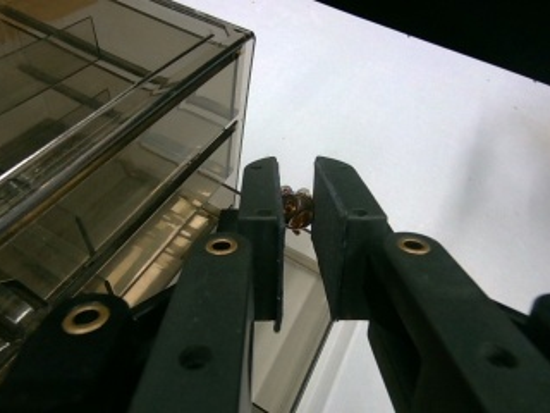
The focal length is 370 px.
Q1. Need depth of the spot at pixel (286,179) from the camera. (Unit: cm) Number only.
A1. 23.0

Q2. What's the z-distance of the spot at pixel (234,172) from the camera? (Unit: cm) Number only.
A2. 17.6

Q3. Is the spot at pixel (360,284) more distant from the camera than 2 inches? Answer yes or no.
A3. yes

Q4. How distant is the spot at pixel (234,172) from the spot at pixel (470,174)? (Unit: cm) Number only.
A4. 17.6

